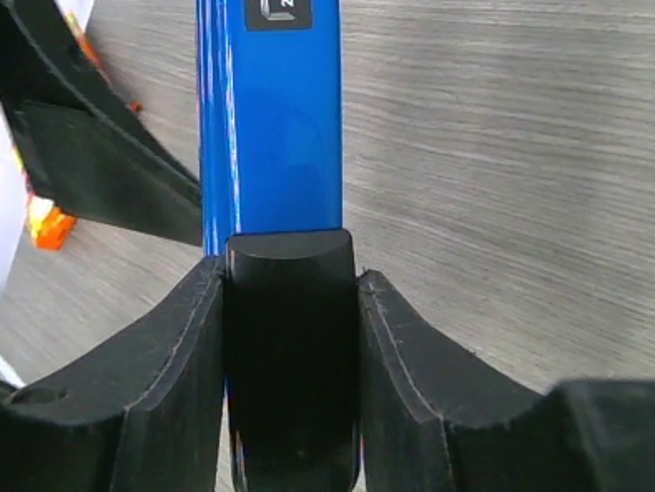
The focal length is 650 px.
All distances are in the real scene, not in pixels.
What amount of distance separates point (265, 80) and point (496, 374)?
6.9cm

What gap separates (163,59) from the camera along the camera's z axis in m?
0.453

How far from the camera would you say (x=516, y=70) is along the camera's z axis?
0.913 feet

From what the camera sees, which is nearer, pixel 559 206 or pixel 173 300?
pixel 173 300

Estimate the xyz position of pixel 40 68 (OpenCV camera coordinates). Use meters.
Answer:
(-0.079, -0.049, 0.173)

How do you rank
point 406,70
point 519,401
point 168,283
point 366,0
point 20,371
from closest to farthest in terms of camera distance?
point 519,401, point 406,70, point 366,0, point 168,283, point 20,371

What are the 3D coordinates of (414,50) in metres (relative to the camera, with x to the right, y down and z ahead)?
(0.042, -0.095, 0.314)

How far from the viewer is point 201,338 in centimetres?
10.6

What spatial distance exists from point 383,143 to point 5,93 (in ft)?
0.596

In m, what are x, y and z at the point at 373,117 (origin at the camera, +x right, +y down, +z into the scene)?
(0.023, -0.065, 0.324)

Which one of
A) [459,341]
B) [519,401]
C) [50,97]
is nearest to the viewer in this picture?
[519,401]

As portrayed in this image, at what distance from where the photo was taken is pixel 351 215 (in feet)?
1.066

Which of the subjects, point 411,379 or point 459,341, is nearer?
point 411,379

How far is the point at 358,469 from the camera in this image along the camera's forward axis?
5.41 inches

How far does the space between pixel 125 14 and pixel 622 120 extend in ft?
1.290

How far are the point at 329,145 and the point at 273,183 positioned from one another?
13mm

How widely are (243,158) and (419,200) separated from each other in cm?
18.5

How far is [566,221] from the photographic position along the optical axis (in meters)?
0.257

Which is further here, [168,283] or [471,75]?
[168,283]

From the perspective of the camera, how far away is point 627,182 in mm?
244

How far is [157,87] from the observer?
0.453 meters

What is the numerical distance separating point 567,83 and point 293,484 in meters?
0.201

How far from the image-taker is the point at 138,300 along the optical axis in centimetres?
43.1
